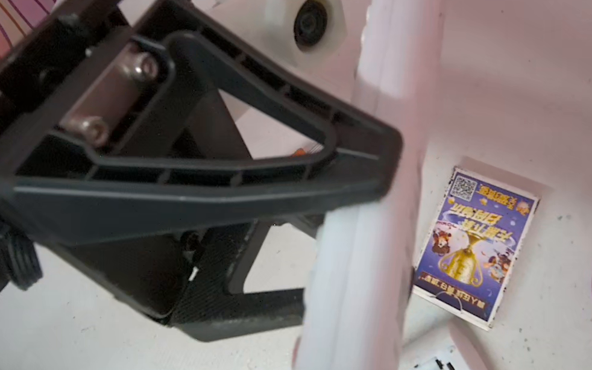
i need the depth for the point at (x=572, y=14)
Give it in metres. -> About 0.301 m
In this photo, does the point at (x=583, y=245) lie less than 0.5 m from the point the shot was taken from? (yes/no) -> Yes
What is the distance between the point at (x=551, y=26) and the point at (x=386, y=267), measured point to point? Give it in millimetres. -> About 308 mm
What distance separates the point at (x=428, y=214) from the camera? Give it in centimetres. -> About 30.4 cm
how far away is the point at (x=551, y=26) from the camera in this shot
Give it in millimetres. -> About 304 mm
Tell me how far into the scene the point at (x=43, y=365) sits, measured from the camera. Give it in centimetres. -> About 40.6 cm
